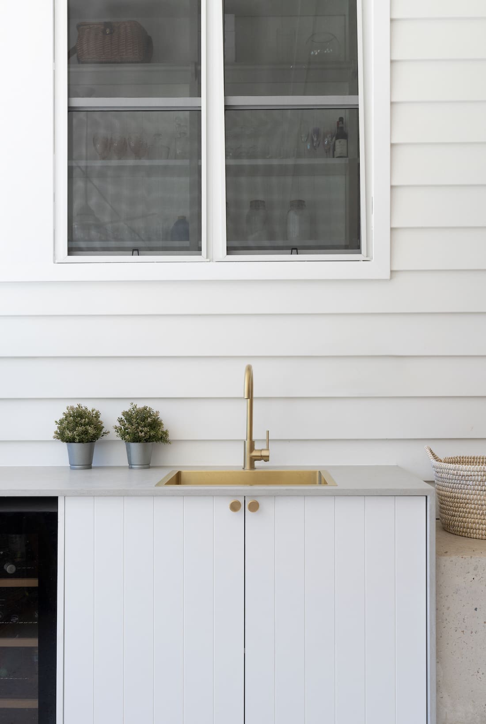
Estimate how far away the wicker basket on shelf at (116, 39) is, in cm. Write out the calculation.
Endpoints: (71, 50), (153, 48)
Real size ≈ 29.7 cm
Apparent size = √((153 − 71)² + (50 − 48)²) = 82 px
Focal length ≈ 560 px
Distance from the camera = focal length × real size ÷ apparent size = 560 × 29.7 ÷ 82 = 202.8 cm
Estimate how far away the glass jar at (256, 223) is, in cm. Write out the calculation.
Endpoints: (255, 199), (257, 241)
Real size ≈ 15.0 cm
Apparent size = √((257 − 255)² + (241 − 199)²) = 42 px
Distance from the camera = focal length × real size ÷ apparent size = 560 × 15.0 ÷ 42 = 200.0 cm
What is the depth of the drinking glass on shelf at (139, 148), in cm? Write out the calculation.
Endpoints: (138, 136), (138, 160)
Real size ≈ 8.7 cm
Apparent size = 160 − 136 = 24 px
Distance from the camera = focal length × real size ÷ apparent size = 560 × 8.7 ÷ 24 = 203.0 cm
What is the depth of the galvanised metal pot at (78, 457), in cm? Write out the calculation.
Endpoints: (65, 445), (94, 445)
Real size ≈ 9.8 cm
Apparent size = 94 − 65 = 29 px
Distance from the camera = focal length × real size ÷ apparent size = 560 × 9.8 ÷ 29 = 189.2 cm
